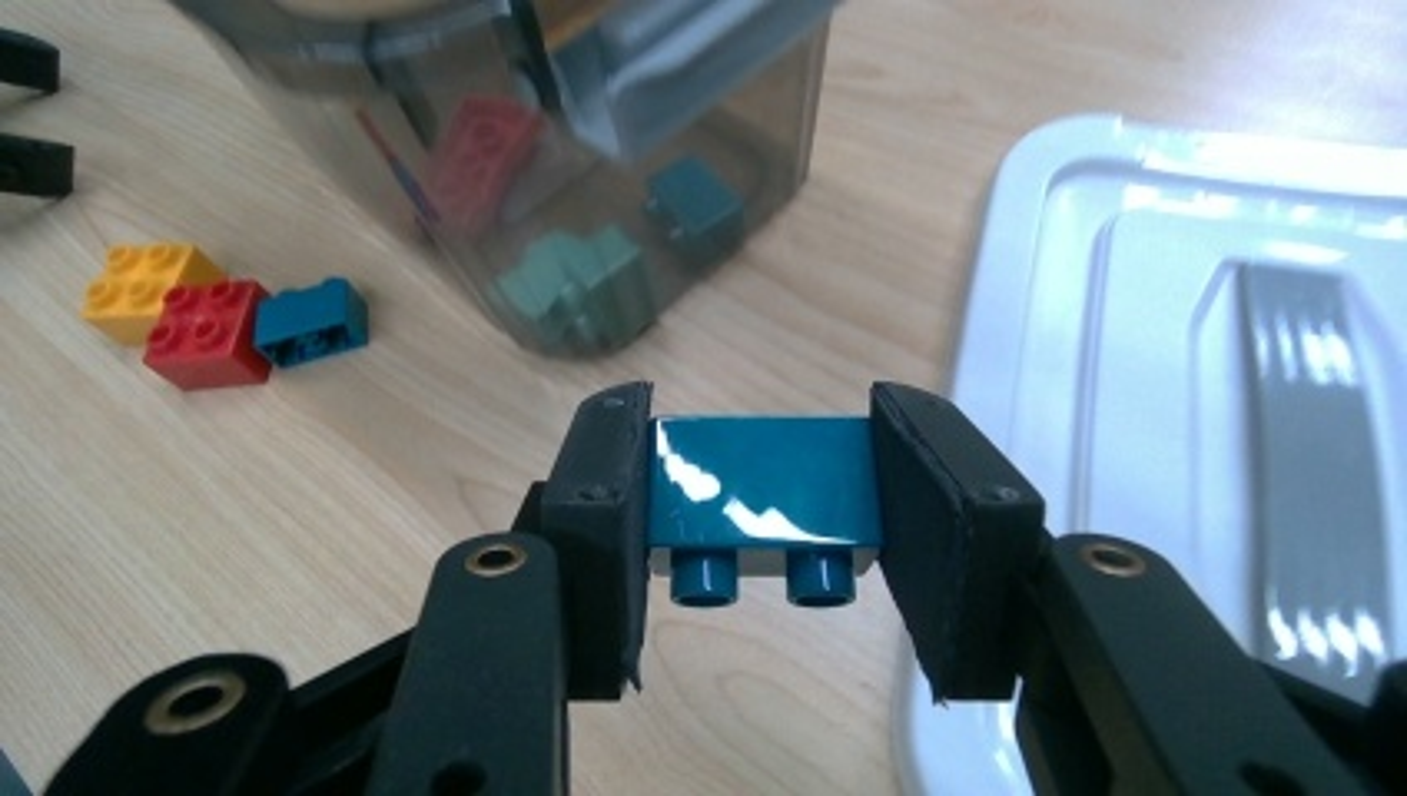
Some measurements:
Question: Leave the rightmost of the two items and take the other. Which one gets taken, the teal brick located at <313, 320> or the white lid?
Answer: The teal brick.

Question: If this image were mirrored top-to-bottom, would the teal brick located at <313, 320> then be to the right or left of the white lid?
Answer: Left.

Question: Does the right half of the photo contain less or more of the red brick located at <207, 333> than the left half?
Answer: Less.

